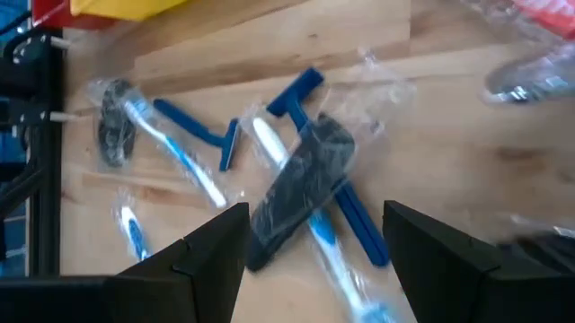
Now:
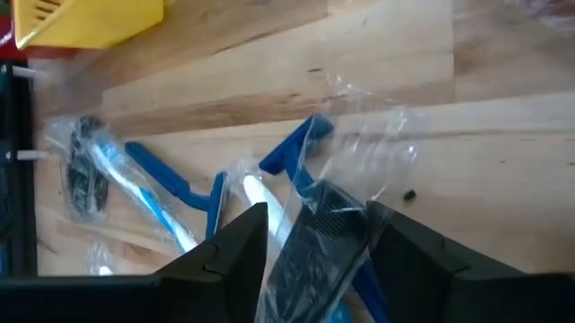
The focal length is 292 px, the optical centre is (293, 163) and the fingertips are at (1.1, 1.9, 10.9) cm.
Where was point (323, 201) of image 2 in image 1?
[322, 129]
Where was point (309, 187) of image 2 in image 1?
[308, 122]
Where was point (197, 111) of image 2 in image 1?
[217, 71]
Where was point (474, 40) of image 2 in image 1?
[425, 12]
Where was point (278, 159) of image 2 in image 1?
[282, 103]
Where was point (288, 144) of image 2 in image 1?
[290, 91]
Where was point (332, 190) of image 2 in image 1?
[329, 120]
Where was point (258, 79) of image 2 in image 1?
[269, 44]
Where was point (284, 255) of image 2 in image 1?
[283, 175]
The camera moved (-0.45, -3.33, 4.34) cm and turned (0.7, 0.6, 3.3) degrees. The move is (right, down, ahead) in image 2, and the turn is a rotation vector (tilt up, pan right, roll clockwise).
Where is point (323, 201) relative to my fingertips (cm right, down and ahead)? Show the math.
In image 1: (322, 129)
Lens distortion: small
Corrected for the turn = (322, 129) rotated by (-0.7, -0.6, -3.3) degrees = (317, 131)
Shift in y = 131 - 201 = -70 px
Pixels from centre = 131 - 163 = -32 px
Depth = (focal length * move down - pixels from centre * move ahead) / shift = (292 * (-3.33) - (-32) * 4.34) / (-70) = (-972.36 - (-138.88)) / (-70) = -833.48 / (-70) = 11.9 cm
Right of the camera = (x - centre x) * depth / focal length = (323 - 293) * 11.9 / 292 = 1.2 cm
Down from the camera = (y - centre y) * depth / focal length = (201 - 163) * 11.9 / 292 = 1.5 cm
From the fingertips = (right, down, depth) - fingertips = (1.2, 1.5, 11.9) - (1.1, 1.9, 10.9) = (0.1, -0.4, 1.0) cm
Would the fingertips close on that exact spot? maybe
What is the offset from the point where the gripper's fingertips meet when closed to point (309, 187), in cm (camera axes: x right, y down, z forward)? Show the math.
In image 1: (308, 122)
Lens distortion: small
Corrected for the turn = (308, 122) rotated by (-0.7, -0.6, -3.3) degrees = (303, 125)
Shift in y = 125 - 187 = -62 px
Pixels from centre = 125 - 163 = -38 px
Depth = (focal length * move down - pixels from centre * move ahead) / shift = (292 * (-3.33) - (-38) * 4.34) / (-62) = (-972.36 - (-164.92)) / (-62) = -807.44 / (-62) = 13.0 cm
Right of the camera = (x - centre x) * depth / focal length = (309 - 293) * 13.0 / 292 = 0.7 cm
Down from the camera = (y - centre y) * depth / focal length = (187 - 163) * 13.0 / 292 = 1.1 cm
From the fingertips = (right, down, depth) - fingertips = (0.7, 1.1, 13.0) - (1.1, 1.9, 10.9) = (-0.4, -0.8, 2.1) cm
Would the fingertips close on that exact spot? no
